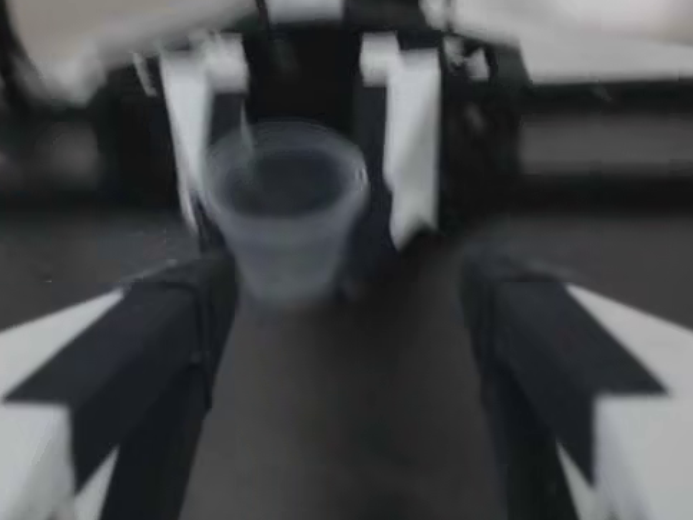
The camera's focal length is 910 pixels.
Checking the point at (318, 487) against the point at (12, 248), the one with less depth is the point at (318, 487).
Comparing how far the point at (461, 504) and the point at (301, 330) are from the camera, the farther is the point at (301, 330).
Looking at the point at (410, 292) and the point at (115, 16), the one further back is the point at (115, 16).
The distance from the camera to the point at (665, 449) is 64 millimetres.
